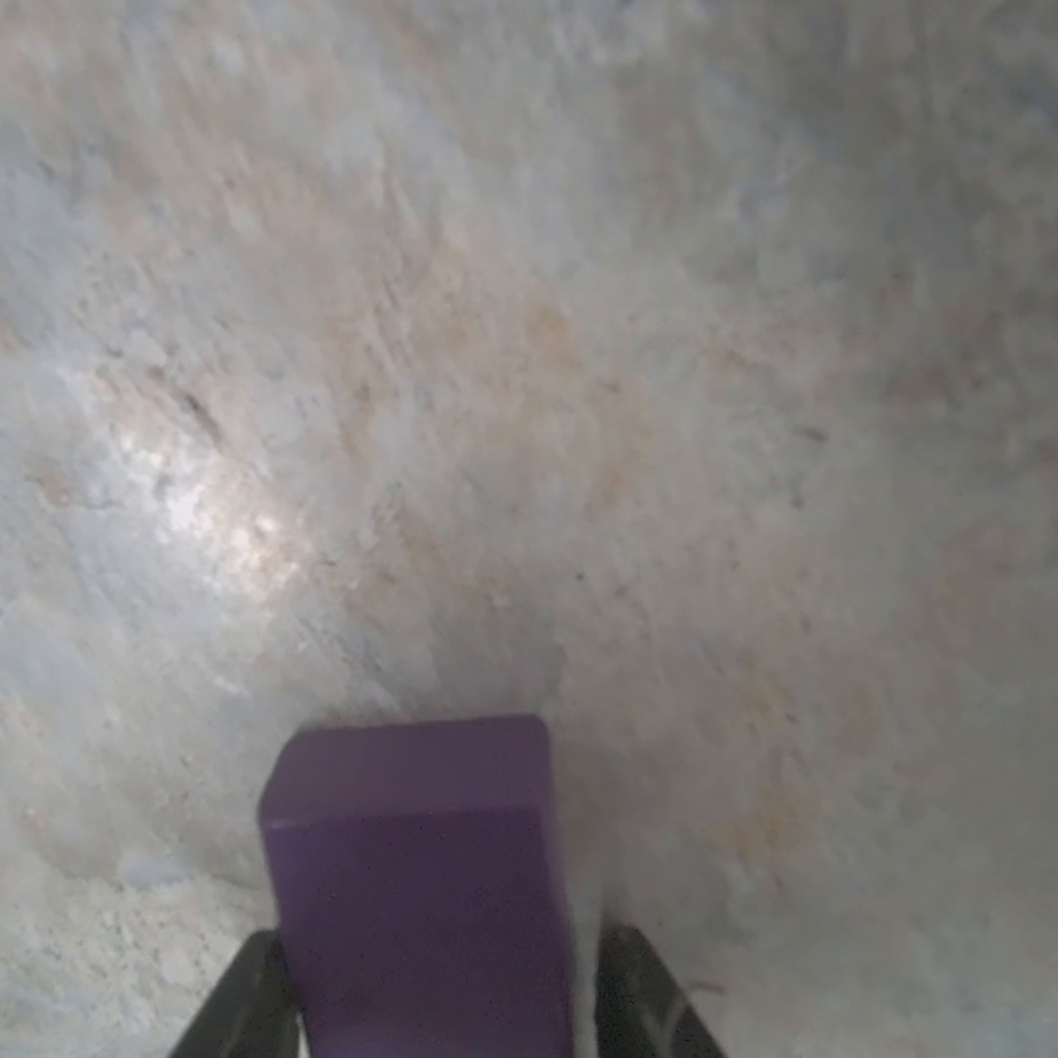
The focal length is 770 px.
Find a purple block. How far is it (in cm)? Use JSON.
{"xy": [409, 822], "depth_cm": 7.4}
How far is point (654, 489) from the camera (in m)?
0.081
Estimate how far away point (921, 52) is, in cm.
6.8
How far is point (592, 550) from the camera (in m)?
0.084
